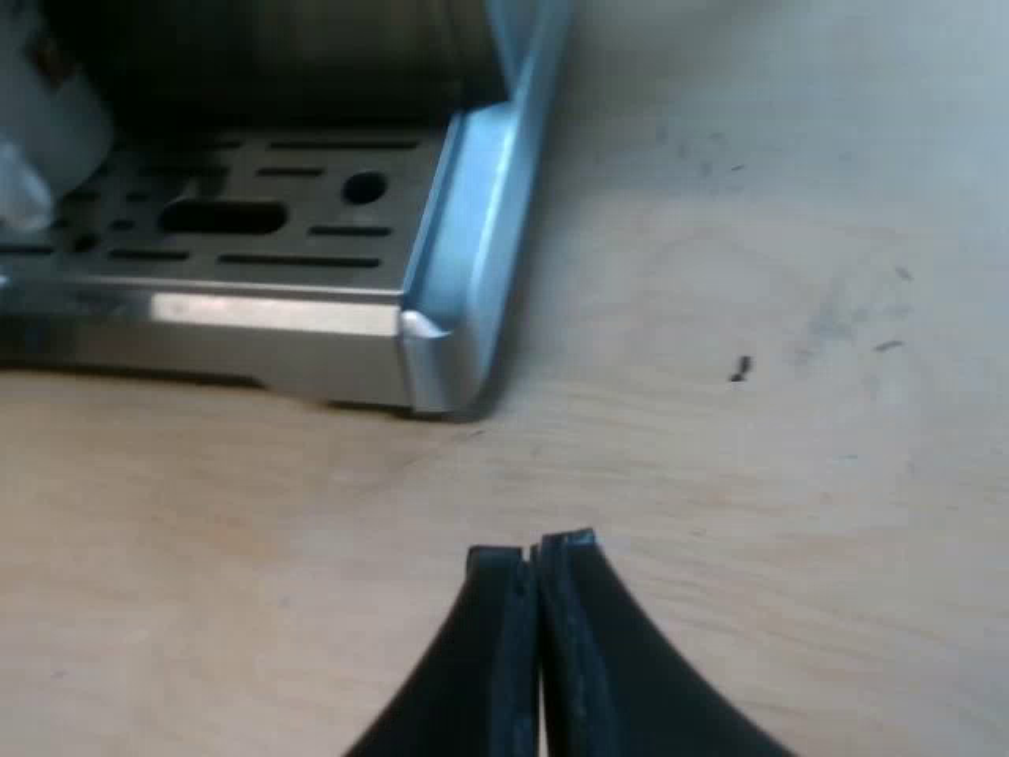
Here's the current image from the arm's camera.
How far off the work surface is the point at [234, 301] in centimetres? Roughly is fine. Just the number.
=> 5
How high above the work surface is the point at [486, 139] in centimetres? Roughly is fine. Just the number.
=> 5
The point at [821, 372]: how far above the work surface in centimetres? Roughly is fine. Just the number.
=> 0
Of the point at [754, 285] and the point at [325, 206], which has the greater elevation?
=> point at [325, 206]
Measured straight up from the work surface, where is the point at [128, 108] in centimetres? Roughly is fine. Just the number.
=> 5
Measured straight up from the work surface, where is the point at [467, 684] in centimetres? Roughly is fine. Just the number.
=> 24
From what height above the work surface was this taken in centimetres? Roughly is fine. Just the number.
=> 31
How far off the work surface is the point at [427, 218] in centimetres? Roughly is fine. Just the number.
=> 6
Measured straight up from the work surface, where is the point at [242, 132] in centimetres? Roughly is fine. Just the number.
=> 5
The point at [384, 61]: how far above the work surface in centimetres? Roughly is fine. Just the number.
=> 7
